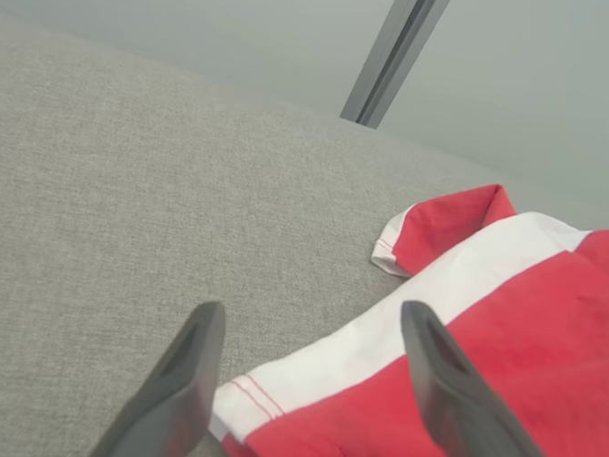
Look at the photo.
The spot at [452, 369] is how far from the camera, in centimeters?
8

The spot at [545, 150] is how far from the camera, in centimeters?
75

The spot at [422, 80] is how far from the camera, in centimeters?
66

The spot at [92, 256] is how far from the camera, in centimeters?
17

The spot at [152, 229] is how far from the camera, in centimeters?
19

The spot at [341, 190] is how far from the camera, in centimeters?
28

